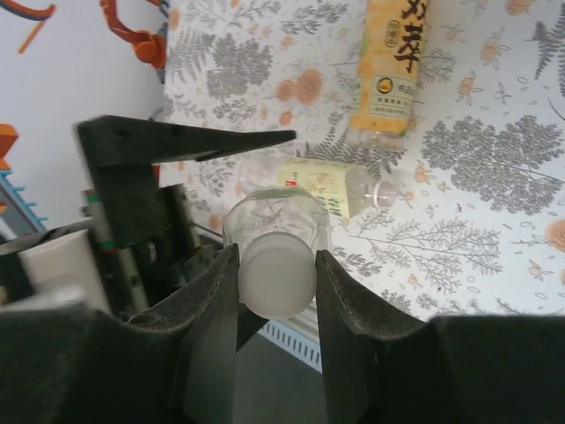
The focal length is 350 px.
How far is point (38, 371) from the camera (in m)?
0.03
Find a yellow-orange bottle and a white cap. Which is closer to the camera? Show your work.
Yellow-orange bottle: at (388, 71), depth ~ 33.6 cm
White cap: at (278, 283), depth ~ 13.8 cm
Depths: 13.8 < 33.6
Answer: white cap
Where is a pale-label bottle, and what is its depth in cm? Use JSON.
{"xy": [322, 185], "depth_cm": 40.0}
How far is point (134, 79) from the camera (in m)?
0.72
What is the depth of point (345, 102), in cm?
43.5
